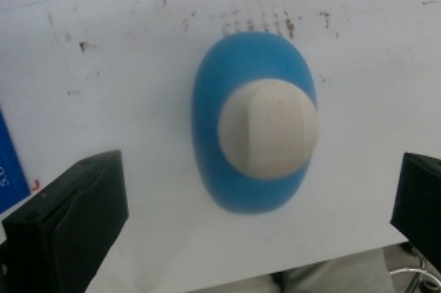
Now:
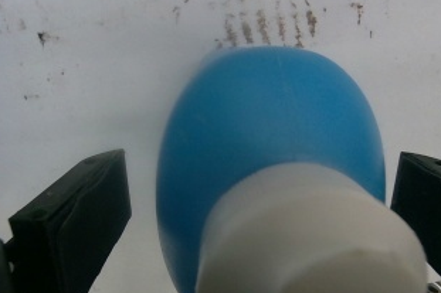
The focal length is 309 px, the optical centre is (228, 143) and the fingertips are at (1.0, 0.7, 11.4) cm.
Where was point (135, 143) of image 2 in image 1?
[153, 129]
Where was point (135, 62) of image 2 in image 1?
[154, 63]
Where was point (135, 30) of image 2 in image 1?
[154, 38]
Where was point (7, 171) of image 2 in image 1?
[53, 154]
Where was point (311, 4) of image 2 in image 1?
[289, 14]
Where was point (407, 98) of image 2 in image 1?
[370, 86]
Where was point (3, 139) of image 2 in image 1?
[50, 127]
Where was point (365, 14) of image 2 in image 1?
[331, 20]
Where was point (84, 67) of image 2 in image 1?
[114, 68]
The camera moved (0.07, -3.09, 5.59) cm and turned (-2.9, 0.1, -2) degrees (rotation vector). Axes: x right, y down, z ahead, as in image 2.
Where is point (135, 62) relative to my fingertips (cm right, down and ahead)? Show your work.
In image 1: (154, 63)
Lens distortion: small
With the camera's turn undone = (154, 63) rotated by (2.9, -0.1, 2) degrees = (155, 43)
Disparity in x = 155 - 135 = 20 px
Pixels from centre = 155 - 228 = -73 px
Depth = (focal length × move right - pixels from centre × move ahead) / disparity = (309 × 0.07 - (-73) × 5.59) / 20 = (21.63 - (-408.07)) / 20 = 429.7 / 20 = 21.5 cm
Right of the camera = (x - centre x) × depth / focal length = (135 - 228) × 21.5 / 309 = -6.5 cm
Down from the camera = (y - centre y) × depth / focal length = (62 - 143) × 21.5 / 309 = -5.6 cm
Offset = (right, down, depth) - fingertips = (-6.5, -5.6, 21.5) - (1.0, 0.7, 11.4) = (-7.5, -6.3, 10.1) cm
Would closing now pinch that exact spot? no
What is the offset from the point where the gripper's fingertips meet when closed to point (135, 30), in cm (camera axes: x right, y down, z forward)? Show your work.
In image 1: (154, 38)
Lens distortion: small
With the camera's turn undone = (154, 38) rotated by (2.9, -0.1, 2) degrees = (156, 18)
Disparity in x = 156 - 135 = 21 px
Pixels from centre = 156 - 228 = -72 px
Depth = (focal length × move right - pixels from centre × move ahead) / disparity = (309 × 0.07 - (-72) × 5.59) / 21 = (21.63 - (-402.48)) / 21 = 424.11 / 21 = 20.2 cm
Right of the camera = (x - centre x) × depth / focal length = (135 - 228) × 20.2 / 309 = -6.1 cm
Down from the camera = (y - centre y) × depth / focal length = (30 - 143) × 20.2 / 309 = -7.4 cm
Offset = (right, down, depth) - fingertips = (-6.1, -7.4, 20.2) - (1.0, 0.7, 11.4) = (-7.1, -8.1, 8.8) cm
Would closing now pinch that exact spot? no
